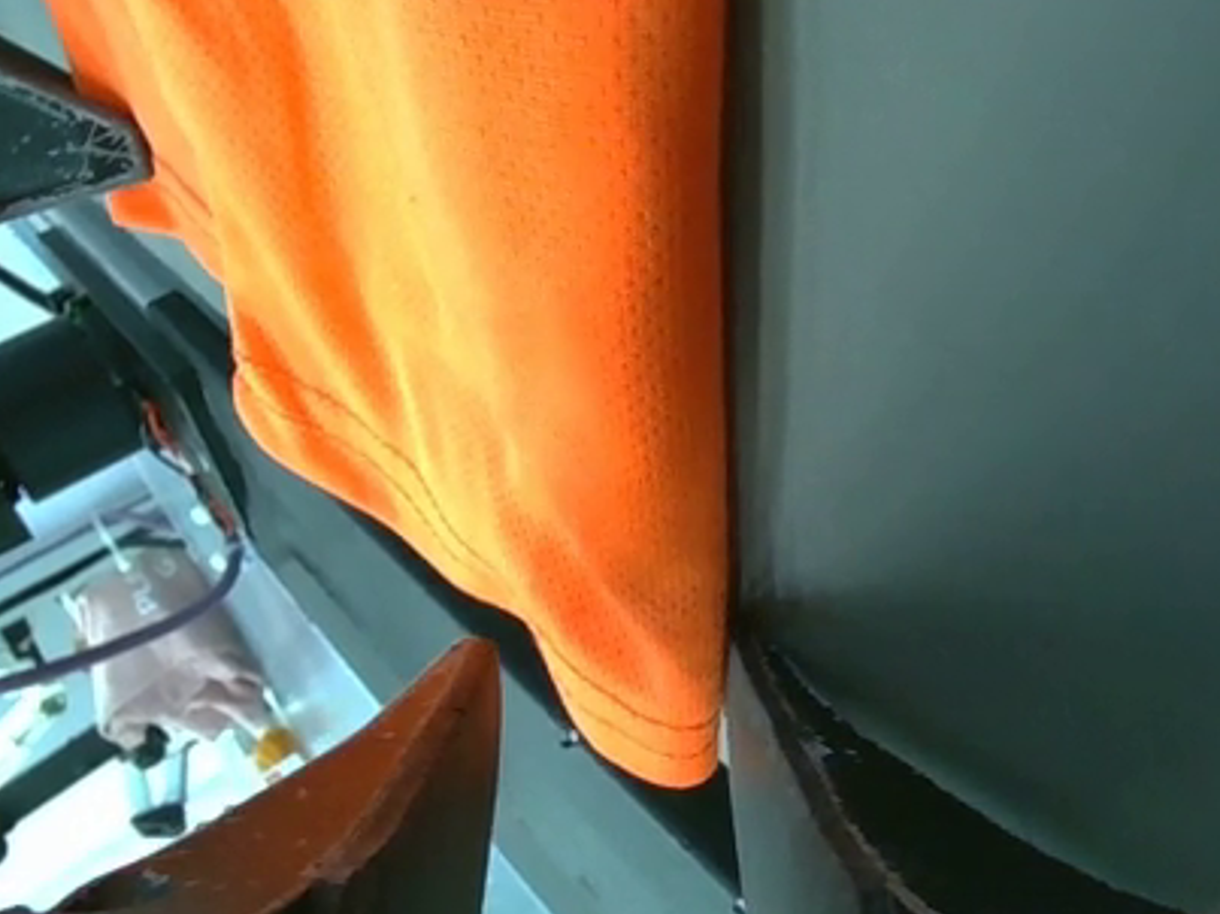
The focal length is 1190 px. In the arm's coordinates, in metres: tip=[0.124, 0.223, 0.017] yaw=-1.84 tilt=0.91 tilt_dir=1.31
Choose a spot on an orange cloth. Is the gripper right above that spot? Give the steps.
Orange cloth: pixel (398, 4)
Spot straight below the gripper: (617, 656)
Offset right in the image ≈ -0.026 m
Offset up in the image ≈ 0.077 m
Image right, in the arm's axes = (cos(yaw), sin(yaw)) = (cos(-1.84), sin(-1.84)) = (-0.266, -0.964)
Image up, in the arm's axes = (-sin(yaw), cos(yaw)) = (0.964, -0.266)
Move = offset right × image right + offset up × image up = -0.026 × (-0.266, -0.964) + 0.077 × (0.964, -0.266) = (0.081, 0.005) m
New position = tip + move = (0.124, 0.223) + (0.081, 0.005) = (0.205, 0.228) m
Length of the move = √(0.081² + 0.005²) = 0.081 m
Lined up (within 0.02 m)? 0.081 ≥ 0.02, so no
